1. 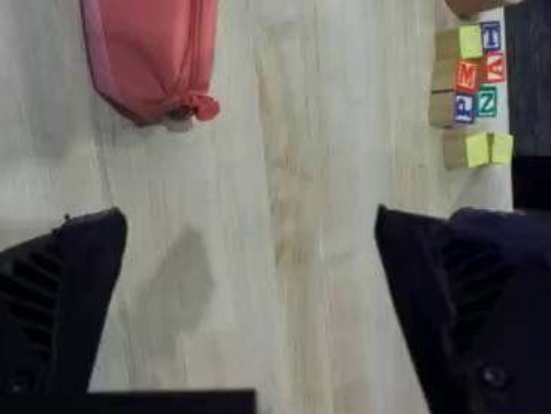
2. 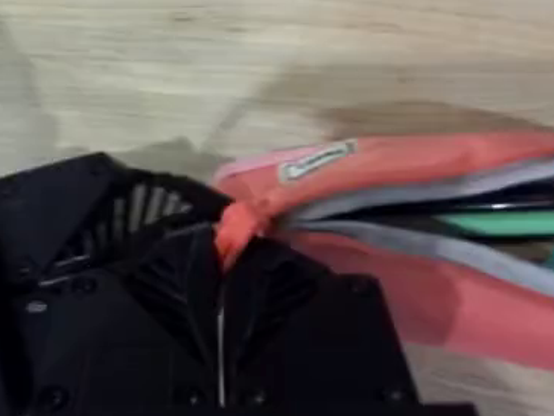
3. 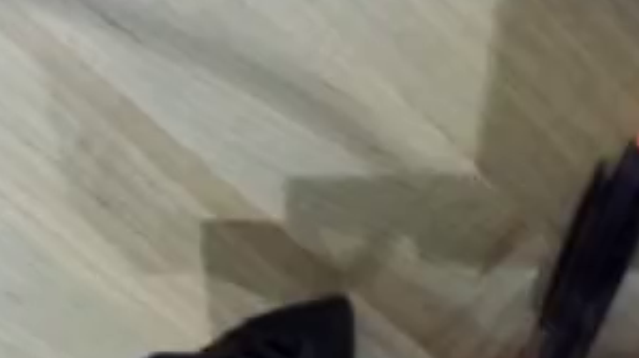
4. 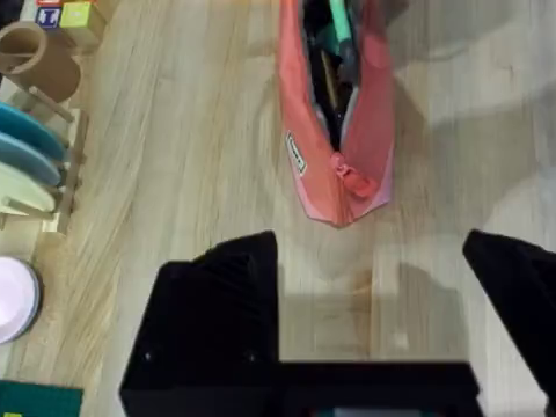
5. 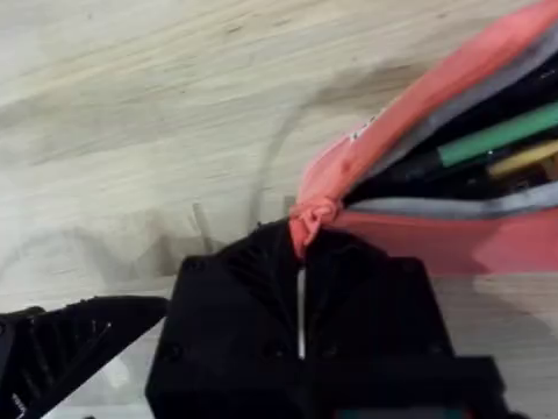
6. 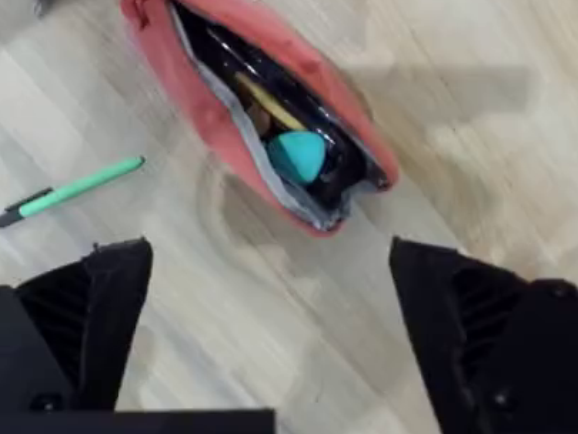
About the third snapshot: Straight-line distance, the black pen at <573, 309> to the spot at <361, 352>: 6 cm.
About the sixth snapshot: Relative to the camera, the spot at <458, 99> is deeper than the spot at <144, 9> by 9 cm.
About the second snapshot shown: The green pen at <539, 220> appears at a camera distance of 25 cm.
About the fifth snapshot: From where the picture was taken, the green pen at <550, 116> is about 18 cm away.
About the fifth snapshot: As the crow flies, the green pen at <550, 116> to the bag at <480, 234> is 6 cm.
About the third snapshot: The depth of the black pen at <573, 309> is 20 cm.
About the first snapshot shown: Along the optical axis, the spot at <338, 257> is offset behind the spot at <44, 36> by 15 cm.
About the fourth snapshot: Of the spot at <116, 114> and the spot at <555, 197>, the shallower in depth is the spot at <555, 197>.
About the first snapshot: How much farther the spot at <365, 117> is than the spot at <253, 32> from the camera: 7 cm.
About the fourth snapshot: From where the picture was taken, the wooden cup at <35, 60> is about 39 cm away.
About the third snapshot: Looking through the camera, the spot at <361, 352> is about 21 cm away.
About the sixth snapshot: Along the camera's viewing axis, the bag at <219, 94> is 31 cm out.
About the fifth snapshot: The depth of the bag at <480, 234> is 18 cm.
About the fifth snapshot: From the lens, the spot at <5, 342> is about 17 cm away.
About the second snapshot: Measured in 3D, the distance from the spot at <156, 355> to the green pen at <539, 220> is 19 cm.
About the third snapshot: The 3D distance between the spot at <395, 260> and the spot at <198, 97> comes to 6 cm.
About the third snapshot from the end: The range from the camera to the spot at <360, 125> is 31 cm.
